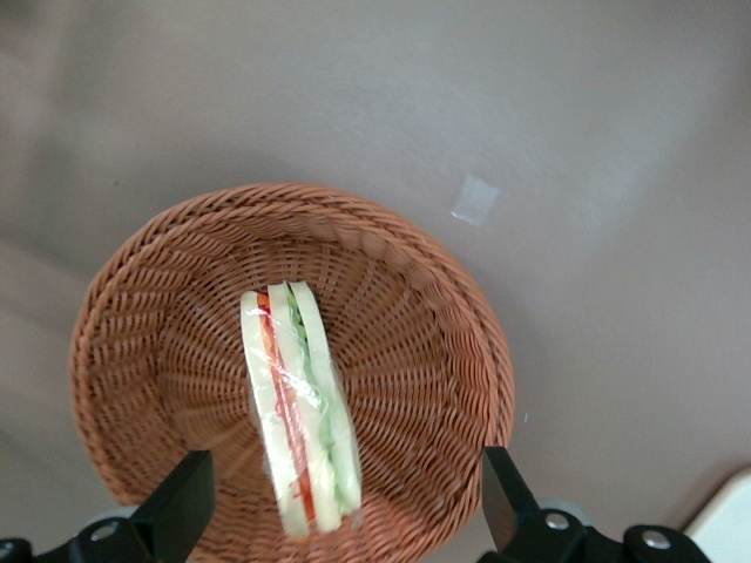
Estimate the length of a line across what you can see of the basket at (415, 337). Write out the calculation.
Actual size ≈ 28.9 cm
Opposite edges: (72, 372), (511, 372)
Apparent size = 511 - 72 = 439 px
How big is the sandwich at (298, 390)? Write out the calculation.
Actual size ≈ 15.0 cm
Opposite edges: (275, 285), (329, 530)
Apparent size = √((329 - 275)² + (530 - 285)²) = 251 px
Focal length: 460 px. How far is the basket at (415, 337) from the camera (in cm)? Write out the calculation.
Depth = focal length × actual size / apparent size = 460 × 28.9 / 439 = 30.3 cm
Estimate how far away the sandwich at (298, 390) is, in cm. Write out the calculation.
Depth = focal length × actual size / apparent size = 460 × 15.0 / 251 = 27.5 cm
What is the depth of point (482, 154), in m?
0.316
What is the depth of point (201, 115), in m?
0.311
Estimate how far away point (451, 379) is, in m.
0.339
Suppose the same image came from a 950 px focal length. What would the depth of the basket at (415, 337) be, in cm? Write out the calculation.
Depth = focal length × actual size / apparent size = 950 × 28.9 / 439 = 62.5 cm
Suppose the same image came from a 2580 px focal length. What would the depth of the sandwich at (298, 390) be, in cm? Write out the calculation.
Depth = focal length × actual size / apparent size = 2580 × 15.0 / 251 = 154.2 cm
